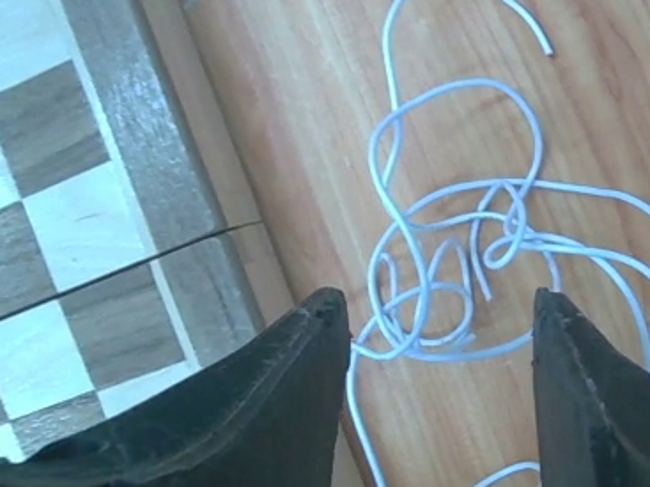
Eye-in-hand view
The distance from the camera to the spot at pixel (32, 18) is 0.223 m.
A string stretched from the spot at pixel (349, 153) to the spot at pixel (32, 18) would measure 0.094 m.
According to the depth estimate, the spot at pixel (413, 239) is 0.220 m from the camera.
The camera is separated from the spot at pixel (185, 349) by 0.221 m.
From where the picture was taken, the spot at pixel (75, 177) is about 0.225 m away.
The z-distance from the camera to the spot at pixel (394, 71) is 0.216 m.
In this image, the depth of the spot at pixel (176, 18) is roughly 0.230 m.
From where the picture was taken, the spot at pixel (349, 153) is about 0.223 m away.
